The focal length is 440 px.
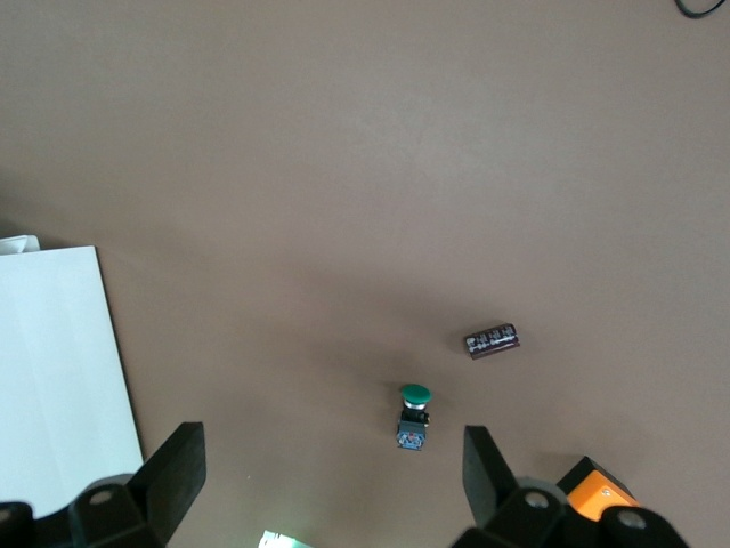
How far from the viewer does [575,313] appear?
0.549 meters

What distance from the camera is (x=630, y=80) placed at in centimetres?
50.0

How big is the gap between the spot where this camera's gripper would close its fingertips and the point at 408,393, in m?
0.420

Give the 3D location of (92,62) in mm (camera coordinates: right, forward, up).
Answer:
(-361, 574, 280)

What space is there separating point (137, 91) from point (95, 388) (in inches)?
15.57

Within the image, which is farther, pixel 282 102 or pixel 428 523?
pixel 428 523

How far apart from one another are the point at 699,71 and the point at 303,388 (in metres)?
0.612

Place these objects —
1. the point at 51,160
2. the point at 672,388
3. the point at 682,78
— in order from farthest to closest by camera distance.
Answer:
the point at 51,160 → the point at 672,388 → the point at 682,78

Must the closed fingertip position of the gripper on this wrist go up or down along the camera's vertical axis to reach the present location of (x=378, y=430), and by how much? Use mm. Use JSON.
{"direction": "down", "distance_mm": 154}

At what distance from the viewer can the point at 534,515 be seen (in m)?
0.099

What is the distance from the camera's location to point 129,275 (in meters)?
0.617

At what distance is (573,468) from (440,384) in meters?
0.209

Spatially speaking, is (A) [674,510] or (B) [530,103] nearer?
(B) [530,103]

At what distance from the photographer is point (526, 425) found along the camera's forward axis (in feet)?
1.907

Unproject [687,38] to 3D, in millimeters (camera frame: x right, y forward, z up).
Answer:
(355, 486, 264)

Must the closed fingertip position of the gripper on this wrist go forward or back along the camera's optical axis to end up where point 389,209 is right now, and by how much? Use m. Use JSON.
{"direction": "forward", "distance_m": 0.394}

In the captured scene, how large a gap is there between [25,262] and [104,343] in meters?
0.154

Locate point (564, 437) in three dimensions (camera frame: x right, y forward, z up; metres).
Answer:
(0.259, 0.578, -0.213)

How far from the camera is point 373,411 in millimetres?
605

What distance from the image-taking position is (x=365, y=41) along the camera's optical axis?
528 mm

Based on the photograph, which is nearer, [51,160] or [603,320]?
[603,320]

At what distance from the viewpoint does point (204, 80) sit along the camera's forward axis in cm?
55.9

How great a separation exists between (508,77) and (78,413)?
669 mm

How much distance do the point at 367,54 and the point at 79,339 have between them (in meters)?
0.513

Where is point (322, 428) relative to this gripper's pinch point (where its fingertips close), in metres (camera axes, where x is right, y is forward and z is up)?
(-0.053, 0.454, -0.155)

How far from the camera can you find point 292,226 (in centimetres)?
57.6

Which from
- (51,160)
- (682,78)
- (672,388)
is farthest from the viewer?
(51,160)
